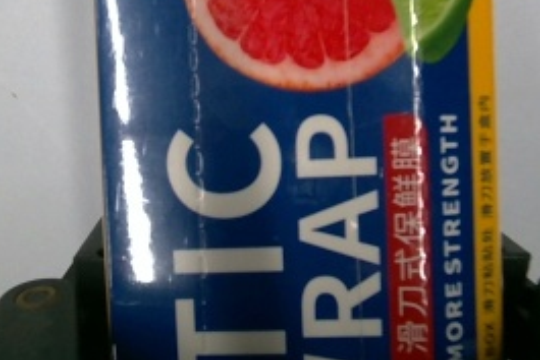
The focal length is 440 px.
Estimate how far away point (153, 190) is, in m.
0.068
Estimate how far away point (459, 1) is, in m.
0.066
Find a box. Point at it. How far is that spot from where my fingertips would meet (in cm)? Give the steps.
Where the fingertips would meet: at (274, 206), depth ≈ 11.2 cm
Box: at (298, 190), depth ≈ 6.8 cm
Forward = object depth − fingertip depth = 6.8 − 11.2 = -4.4 cm
Right of the fingertips ≈ 0.0 cm
Down from the fingertips ≈ -0.5 cm
Total distance = √(forward² + right² + down²) = √((-4.4)² + 0.0² + (-0.5)²) = 4.4 cm
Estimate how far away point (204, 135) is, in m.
0.067
